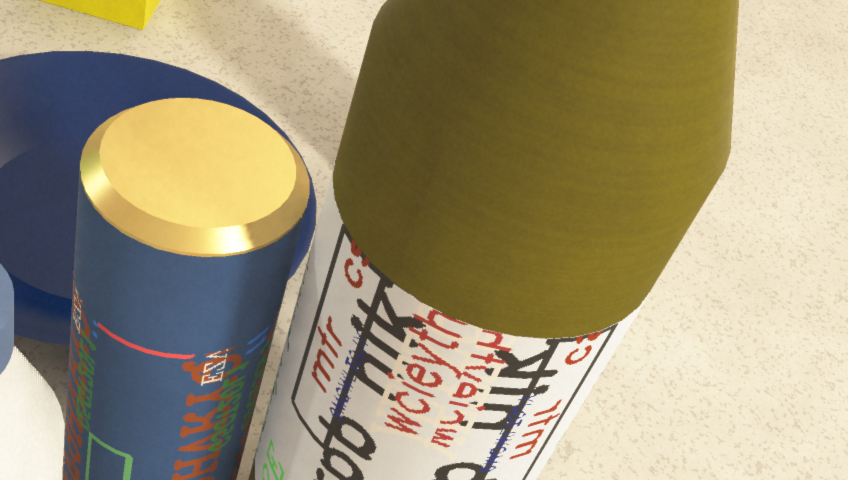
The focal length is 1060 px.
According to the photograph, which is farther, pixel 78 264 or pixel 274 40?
pixel 274 40

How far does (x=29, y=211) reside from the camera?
39.4cm

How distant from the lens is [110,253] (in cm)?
23.6

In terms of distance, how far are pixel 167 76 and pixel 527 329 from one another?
28.3 cm

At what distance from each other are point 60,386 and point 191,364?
0.371 ft

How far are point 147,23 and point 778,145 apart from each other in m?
0.336

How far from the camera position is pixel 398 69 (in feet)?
0.634

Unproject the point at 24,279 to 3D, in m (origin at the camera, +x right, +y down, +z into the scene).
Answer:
(-0.140, 0.014, 0.371)

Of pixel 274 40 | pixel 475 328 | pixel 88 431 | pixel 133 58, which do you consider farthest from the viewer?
pixel 274 40

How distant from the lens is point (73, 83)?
1.422 ft

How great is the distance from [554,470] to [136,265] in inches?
7.77

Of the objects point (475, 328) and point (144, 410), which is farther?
point (144, 410)

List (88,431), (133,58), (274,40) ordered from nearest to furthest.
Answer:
1. (88,431)
2. (133,58)
3. (274,40)

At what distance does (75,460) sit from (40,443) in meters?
0.092

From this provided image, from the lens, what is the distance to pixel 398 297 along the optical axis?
0.696 ft

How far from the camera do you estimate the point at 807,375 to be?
449mm

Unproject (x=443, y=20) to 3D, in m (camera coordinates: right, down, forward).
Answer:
(0.003, -0.039, 0.187)

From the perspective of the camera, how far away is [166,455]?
283 mm

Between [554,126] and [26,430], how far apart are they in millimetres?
120

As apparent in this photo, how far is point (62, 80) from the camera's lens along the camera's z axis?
1.417ft

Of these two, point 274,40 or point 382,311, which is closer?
point 382,311

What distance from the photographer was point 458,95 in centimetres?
18.4

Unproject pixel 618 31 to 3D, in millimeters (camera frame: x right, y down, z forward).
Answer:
(32, -35, 175)
